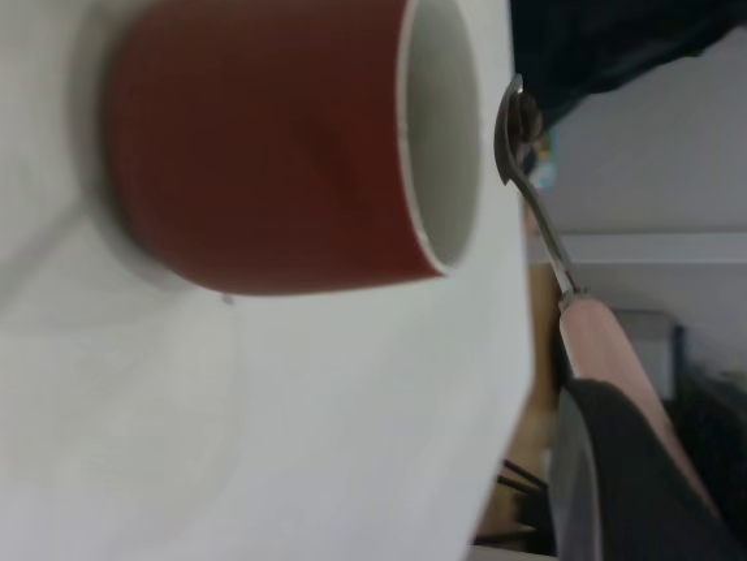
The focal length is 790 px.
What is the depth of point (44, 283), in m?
0.206
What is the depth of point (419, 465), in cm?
48.0
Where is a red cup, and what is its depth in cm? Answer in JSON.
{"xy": [266, 132], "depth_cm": 18.8}
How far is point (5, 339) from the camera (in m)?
0.195
